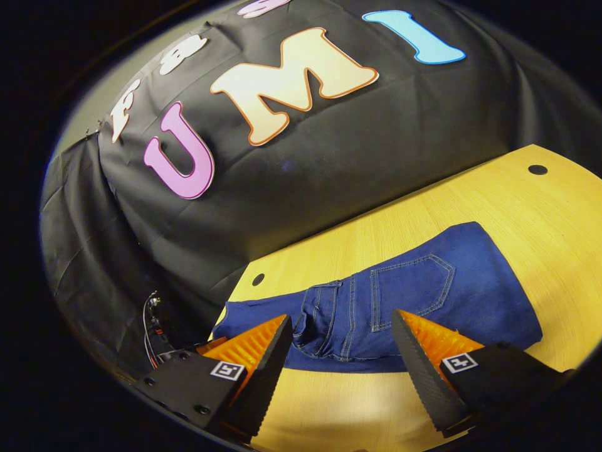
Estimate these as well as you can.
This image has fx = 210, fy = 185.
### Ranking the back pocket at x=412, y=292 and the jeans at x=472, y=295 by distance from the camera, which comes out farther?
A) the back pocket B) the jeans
A) the back pocket

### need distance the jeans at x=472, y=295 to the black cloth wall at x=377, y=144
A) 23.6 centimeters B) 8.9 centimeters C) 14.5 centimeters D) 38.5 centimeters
D) 38.5 centimeters

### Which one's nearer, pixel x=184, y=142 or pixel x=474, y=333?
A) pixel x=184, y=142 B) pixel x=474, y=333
B) pixel x=474, y=333

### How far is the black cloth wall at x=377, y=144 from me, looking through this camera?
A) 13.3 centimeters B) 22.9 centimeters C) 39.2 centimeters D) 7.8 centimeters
C) 39.2 centimeters

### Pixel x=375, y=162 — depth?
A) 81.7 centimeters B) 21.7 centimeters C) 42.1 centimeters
C) 42.1 centimeters

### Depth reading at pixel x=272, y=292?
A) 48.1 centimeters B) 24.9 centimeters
A) 48.1 centimeters

